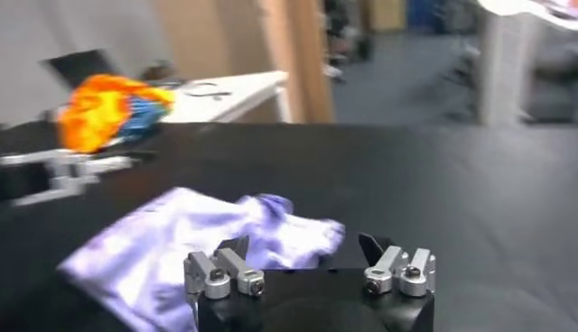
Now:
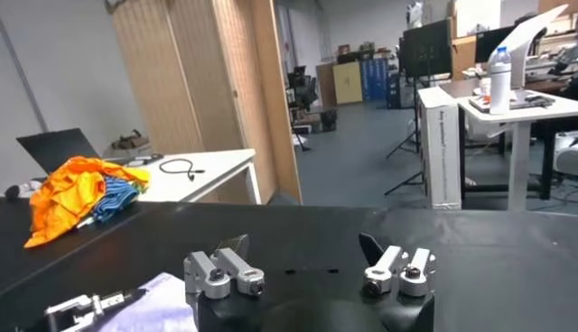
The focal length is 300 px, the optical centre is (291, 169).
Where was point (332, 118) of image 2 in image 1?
[370, 46]
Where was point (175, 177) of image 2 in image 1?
[201, 100]
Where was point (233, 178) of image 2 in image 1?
[261, 104]
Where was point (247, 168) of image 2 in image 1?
[276, 94]
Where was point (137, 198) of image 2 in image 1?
[163, 119]
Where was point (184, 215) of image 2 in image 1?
[210, 134]
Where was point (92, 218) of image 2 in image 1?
[121, 139]
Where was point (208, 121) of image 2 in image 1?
[235, 45]
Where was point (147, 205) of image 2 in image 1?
[173, 126]
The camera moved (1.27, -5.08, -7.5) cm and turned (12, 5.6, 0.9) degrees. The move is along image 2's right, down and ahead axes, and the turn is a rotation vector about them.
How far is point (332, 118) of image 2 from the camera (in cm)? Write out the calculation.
Same point in image 1: (370, 46)
Lens distortion: small
With the camera's turn undone = (370, 46) rotated by (-12, -5.6, -0.9) degrees = (334, 115)
Disparity in y = 115 - 118 = -3 px, too small to triangulate
Depth by eye ~ 513.1 cm
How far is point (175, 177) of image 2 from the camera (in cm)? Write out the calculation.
Same point in image 1: (201, 100)
Lens distortion: small
With the camera's turn undone = (201, 100) rotated by (-12, -5.6, -0.9) degrees = (170, 164)
Disparity in y = 164 - 177 = -13 px
Pixels from centre = 164 - 169 = -5 px
Depth = (focal length * move down - pixels from centre * move ahead) / disparity = (300 * (-5.08) - (-5) * (-7.5)) / (-13) = (-1524 - 37.5) / (-13) = -1561.5 / (-13) = 120.1 cm
